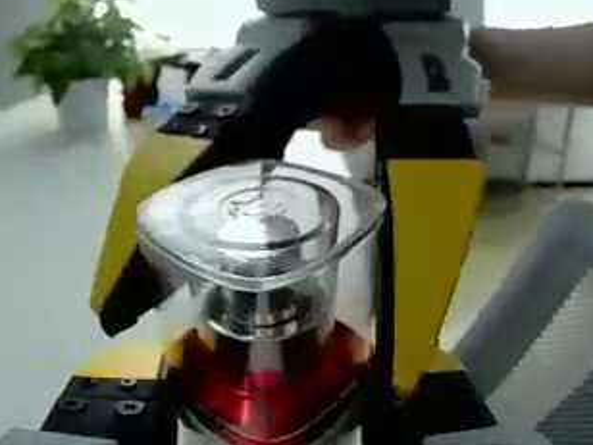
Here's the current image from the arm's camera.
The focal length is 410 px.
**Question:** Range to the potted plant seen at (79,49) in cm?
**Answer:** Looks like 77.7cm.

**Question:** The bottle seen at (258,357) is how far from the camera in cm?
**Answer:** I'd say 7.4cm.

**Question:** distance from camera to point (372,203) in cm?
**Answer:** It's about 7.9cm away.

**Question:** Quick one: depth of point (499,345) in cm?
**Answer:** Point (499,345) sits about 23.4cm away.

